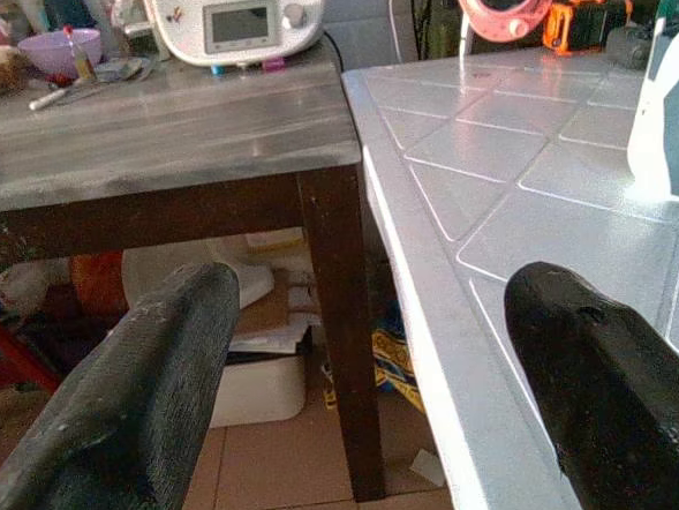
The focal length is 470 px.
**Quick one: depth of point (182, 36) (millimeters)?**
736

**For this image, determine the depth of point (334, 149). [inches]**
17.2

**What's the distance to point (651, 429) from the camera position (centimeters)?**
6.0

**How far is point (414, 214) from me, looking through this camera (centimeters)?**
31.8

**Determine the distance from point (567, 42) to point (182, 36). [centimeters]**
56.0

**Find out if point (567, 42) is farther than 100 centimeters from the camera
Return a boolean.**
False

